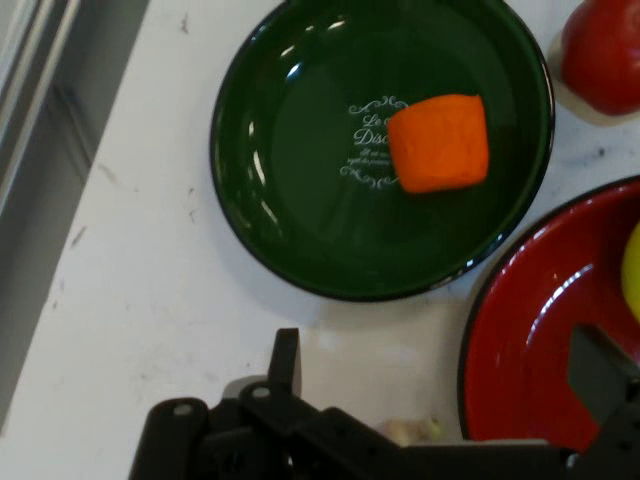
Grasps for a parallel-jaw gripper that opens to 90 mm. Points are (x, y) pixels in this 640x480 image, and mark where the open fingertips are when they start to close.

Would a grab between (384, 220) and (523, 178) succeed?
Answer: No

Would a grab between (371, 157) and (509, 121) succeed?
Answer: Yes

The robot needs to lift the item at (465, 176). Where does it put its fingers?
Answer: [[375, 161], [506, 141]]

